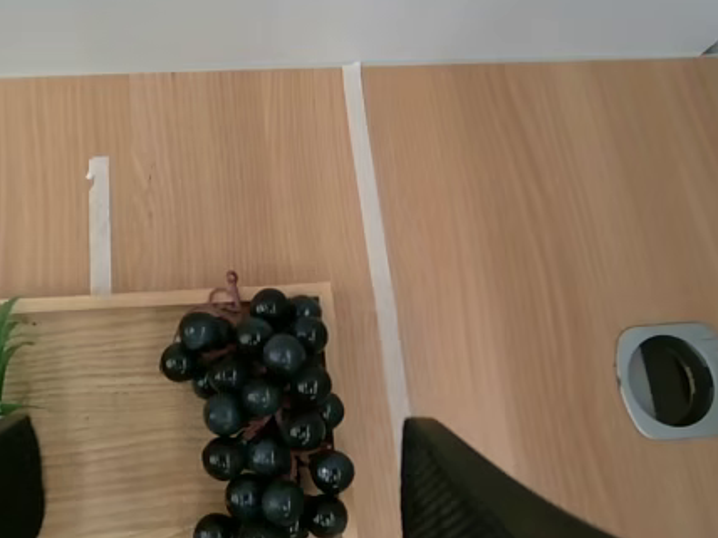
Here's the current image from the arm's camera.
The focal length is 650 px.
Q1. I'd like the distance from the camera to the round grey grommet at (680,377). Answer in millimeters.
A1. The depth is 422 mm.

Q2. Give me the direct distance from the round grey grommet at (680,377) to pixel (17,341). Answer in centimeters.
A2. It comes to 39.5 cm.

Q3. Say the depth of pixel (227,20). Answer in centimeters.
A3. It's roughly 37.5 cm from the lens.

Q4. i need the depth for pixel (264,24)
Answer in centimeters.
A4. Estimated at 38.4 cm.

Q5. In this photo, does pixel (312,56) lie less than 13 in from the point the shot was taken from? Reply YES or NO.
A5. NO

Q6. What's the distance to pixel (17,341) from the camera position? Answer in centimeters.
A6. 34.2 cm.

